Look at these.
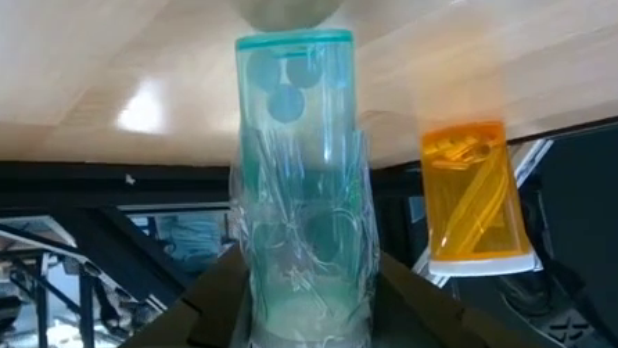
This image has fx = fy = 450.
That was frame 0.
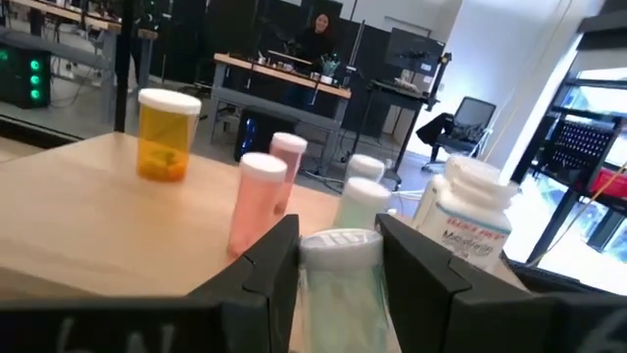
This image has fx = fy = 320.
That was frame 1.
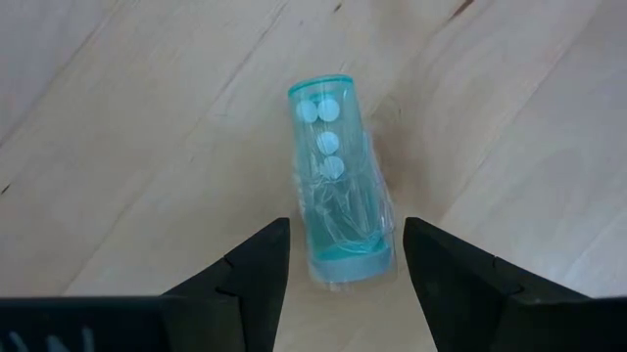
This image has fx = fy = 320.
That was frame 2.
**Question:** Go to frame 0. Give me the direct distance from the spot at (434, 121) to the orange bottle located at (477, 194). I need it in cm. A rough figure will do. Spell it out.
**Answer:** four centimetres

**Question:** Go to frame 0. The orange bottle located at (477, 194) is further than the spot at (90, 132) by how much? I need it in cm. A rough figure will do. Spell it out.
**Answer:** six centimetres

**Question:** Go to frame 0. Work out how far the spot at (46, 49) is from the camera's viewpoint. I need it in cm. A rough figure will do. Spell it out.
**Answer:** eight centimetres

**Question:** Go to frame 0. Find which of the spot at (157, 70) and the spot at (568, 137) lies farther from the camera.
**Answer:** the spot at (568, 137)

